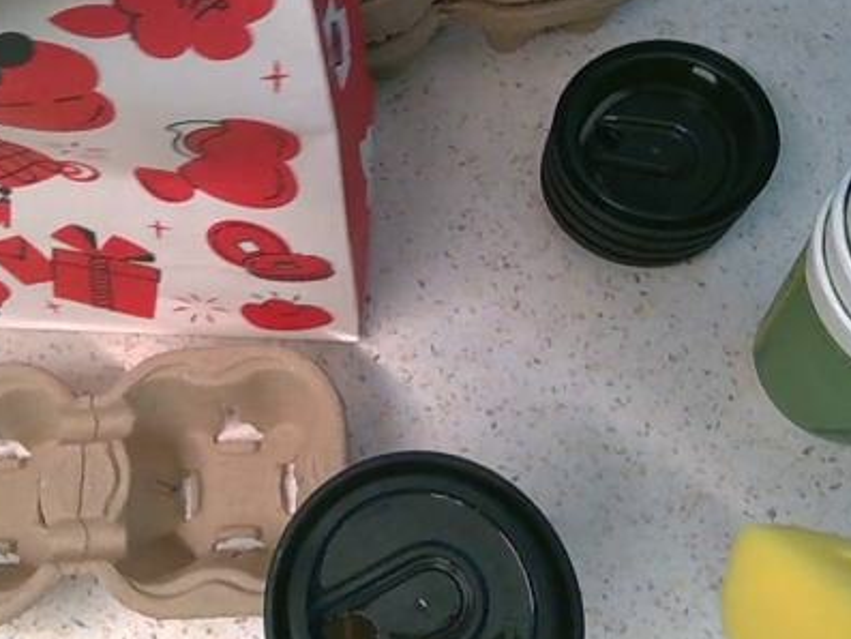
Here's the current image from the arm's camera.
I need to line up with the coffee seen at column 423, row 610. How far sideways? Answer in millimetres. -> 28 to the right
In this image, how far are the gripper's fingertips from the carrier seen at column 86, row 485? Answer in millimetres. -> 262
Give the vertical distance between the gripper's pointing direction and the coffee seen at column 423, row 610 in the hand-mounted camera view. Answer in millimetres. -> 114 down
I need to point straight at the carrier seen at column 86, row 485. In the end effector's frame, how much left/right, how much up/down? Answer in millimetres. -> 92 to the left, then 156 down
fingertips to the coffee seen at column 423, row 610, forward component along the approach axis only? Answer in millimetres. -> 93
